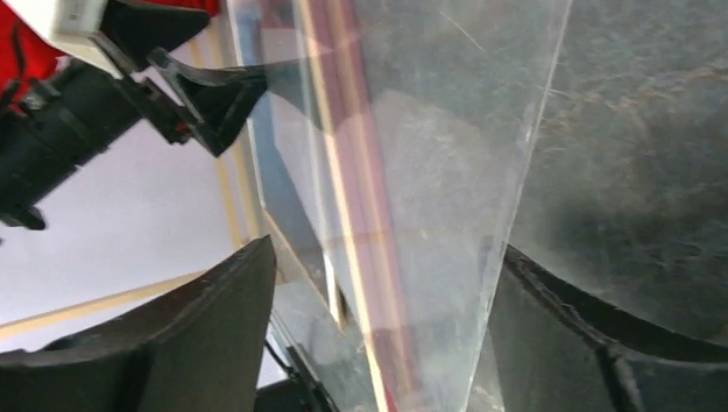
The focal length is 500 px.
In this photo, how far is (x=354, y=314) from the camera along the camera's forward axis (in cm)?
36.4

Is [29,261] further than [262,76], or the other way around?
[29,261]

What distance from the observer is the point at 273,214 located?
0.591 metres

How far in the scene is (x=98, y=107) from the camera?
0.334 metres

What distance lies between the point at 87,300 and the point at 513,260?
2.848 feet

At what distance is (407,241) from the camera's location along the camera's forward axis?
240 mm

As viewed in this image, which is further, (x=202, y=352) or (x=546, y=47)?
(x=546, y=47)

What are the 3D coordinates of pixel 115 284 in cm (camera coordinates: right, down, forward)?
(-40.6, 12.8, 84.1)

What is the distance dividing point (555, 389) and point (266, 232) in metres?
0.621

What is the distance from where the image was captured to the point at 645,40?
10.1cm

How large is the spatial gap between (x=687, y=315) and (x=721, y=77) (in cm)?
5.1

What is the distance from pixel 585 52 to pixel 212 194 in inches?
32.20

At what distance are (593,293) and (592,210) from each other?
0.023 metres

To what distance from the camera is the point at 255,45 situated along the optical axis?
48.1 cm

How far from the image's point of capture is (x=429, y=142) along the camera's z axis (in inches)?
7.85

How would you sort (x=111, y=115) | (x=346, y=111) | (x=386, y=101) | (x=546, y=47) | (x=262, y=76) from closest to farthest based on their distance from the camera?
(x=546, y=47)
(x=386, y=101)
(x=346, y=111)
(x=111, y=115)
(x=262, y=76)

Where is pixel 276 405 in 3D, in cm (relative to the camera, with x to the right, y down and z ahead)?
(-10.2, 23.5, 60.3)

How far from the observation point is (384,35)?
8.53 inches

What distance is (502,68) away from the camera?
147 millimetres

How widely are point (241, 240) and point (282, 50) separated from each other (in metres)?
0.445

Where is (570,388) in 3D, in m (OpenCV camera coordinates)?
(0.033, 0.029, 0.079)

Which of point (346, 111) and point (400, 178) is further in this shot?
point (346, 111)

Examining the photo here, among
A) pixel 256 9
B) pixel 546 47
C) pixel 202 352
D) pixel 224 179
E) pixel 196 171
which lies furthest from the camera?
pixel 196 171
